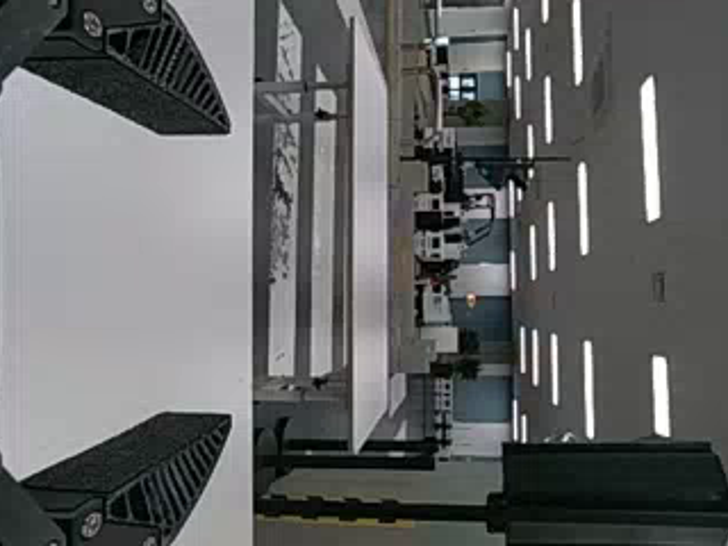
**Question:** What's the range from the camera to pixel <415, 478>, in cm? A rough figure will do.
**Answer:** 272 cm

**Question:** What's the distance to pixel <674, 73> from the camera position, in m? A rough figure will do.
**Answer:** 3.68 m

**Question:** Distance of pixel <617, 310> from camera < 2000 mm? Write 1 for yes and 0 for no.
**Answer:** 0

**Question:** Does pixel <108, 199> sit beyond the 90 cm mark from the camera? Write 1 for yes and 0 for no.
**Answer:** 0

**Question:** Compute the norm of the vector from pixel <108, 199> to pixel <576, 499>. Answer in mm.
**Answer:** 1660 mm

